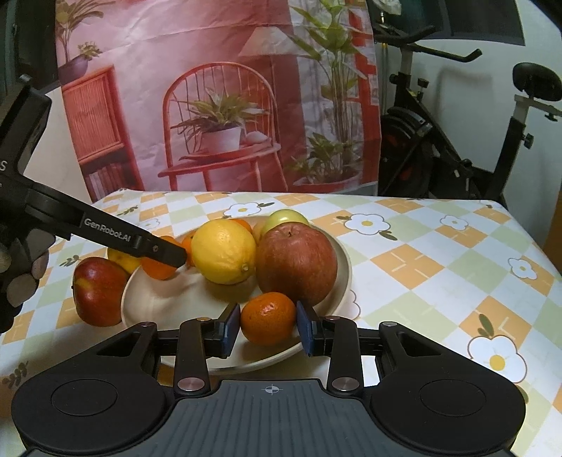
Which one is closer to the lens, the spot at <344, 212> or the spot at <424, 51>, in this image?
The spot at <344, 212>.
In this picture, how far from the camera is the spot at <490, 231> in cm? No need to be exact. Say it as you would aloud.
Twenty-five centimetres.
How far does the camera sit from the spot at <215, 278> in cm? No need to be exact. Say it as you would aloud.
Twenty-one centimetres.
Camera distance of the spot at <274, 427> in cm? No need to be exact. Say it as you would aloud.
Four centimetres.
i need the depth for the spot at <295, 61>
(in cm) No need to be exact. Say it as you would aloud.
Eighty centimetres.
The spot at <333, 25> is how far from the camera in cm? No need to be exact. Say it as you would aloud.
Seventy-five centimetres.
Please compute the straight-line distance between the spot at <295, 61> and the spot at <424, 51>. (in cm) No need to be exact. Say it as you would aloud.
Sixty-five centimetres.
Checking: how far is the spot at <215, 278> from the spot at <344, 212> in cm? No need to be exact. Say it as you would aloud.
Twenty-one centimetres.
